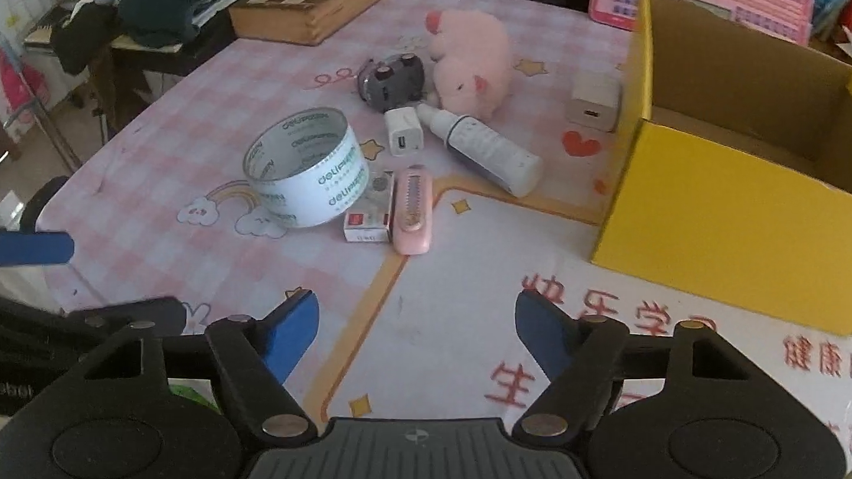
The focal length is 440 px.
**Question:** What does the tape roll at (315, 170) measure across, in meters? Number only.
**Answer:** 0.076

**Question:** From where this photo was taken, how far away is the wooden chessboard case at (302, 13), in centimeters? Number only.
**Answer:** 48.4

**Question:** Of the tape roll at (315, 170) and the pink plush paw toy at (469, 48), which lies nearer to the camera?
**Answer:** tape roll

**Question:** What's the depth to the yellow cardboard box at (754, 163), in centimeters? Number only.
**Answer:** 16.8

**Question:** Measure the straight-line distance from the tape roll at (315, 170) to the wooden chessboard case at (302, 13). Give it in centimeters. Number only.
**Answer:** 29.7

